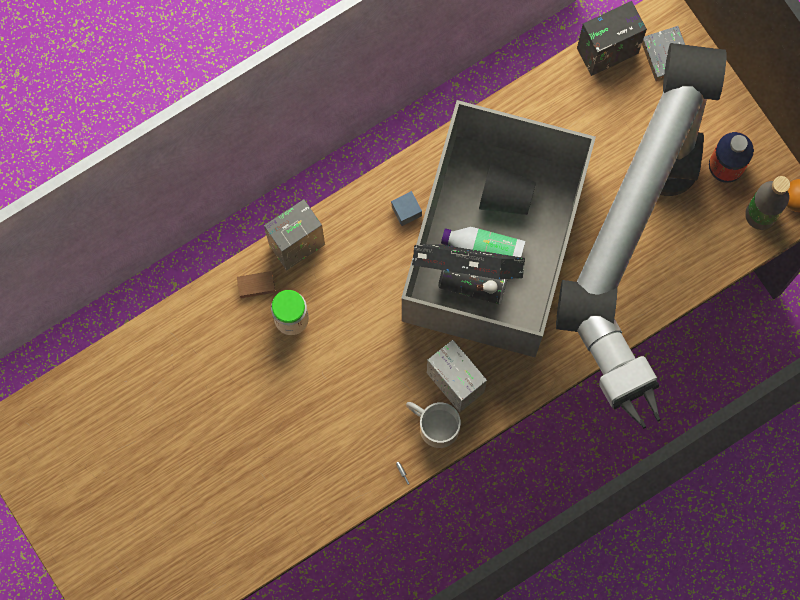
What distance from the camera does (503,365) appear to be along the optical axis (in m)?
4.10

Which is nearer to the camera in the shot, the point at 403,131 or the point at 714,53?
the point at 714,53

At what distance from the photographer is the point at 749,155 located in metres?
4.06

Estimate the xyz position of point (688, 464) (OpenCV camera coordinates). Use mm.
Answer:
(570, 325, 4337)

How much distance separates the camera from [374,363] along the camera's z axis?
13.469ft

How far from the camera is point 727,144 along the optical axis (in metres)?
4.05

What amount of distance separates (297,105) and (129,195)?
1.308 ft

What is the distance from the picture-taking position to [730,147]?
13.256ft

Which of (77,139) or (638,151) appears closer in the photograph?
(638,151)

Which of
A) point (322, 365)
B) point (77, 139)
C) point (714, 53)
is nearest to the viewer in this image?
point (714, 53)

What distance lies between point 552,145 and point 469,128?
162 mm

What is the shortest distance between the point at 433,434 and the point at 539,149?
1.871ft

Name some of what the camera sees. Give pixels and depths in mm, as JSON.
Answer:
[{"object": "block", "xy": [406, 208], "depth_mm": 4120}]

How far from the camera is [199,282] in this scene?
13.571ft

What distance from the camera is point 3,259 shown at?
423.9 cm

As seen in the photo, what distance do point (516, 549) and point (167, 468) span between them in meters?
0.83

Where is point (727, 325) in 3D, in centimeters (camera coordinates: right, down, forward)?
(72.9, 5.7, 488.9)

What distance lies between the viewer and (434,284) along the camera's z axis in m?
4.13
